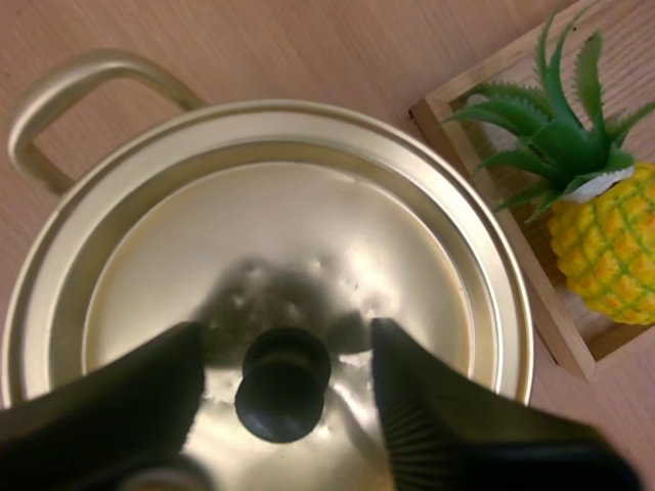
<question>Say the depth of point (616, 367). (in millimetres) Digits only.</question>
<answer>219</answer>
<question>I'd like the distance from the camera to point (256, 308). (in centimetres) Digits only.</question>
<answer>13.5</answer>
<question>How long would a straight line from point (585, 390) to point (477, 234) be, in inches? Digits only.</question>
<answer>6.0</answer>
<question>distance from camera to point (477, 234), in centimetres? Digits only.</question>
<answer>13.3</answer>
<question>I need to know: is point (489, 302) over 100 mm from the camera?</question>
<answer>yes</answer>
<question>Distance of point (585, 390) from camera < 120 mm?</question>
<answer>no</answer>
